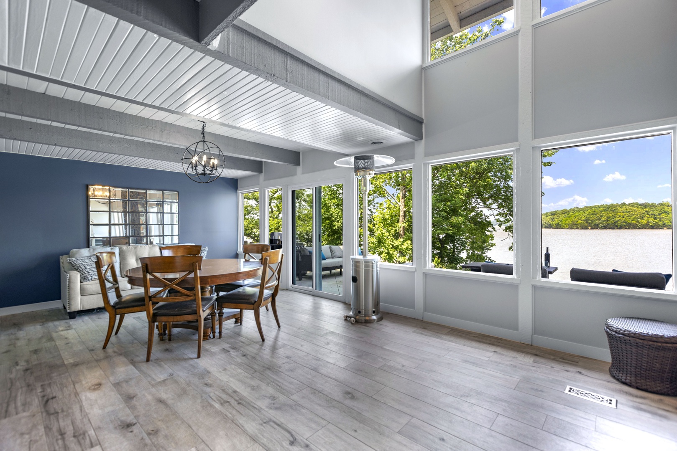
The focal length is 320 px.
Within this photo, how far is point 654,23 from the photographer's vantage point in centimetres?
270

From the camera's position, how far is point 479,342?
131 inches

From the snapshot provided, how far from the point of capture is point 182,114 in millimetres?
3309

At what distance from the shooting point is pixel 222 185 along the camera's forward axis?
7266 mm

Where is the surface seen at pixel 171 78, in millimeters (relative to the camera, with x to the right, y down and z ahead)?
(-1326, -1168, 2520)

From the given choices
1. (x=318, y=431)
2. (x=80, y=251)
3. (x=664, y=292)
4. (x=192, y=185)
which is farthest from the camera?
(x=192, y=185)

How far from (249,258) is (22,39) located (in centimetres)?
363

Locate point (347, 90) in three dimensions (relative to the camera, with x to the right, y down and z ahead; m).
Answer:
(0.08, -1.26, 2.95)

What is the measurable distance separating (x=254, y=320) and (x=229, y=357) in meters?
1.19

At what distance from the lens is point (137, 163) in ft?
18.5

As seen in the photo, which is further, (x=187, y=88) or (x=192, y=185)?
(x=192, y=185)

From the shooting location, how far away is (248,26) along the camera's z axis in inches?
84.4

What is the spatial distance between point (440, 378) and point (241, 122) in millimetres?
3290

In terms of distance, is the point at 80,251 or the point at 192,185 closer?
the point at 80,251

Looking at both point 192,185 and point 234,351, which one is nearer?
point 234,351

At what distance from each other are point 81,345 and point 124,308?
2.43ft

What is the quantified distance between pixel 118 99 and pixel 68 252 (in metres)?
3.79

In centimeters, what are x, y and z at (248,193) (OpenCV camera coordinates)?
(-211, -75, 739)

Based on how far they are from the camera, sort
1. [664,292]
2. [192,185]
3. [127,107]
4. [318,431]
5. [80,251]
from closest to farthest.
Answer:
[318,431] → [664,292] → [127,107] → [80,251] → [192,185]

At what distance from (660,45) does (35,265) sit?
8.09m

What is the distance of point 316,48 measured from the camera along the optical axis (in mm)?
2617

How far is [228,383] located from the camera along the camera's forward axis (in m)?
2.46

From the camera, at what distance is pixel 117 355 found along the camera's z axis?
3006 millimetres
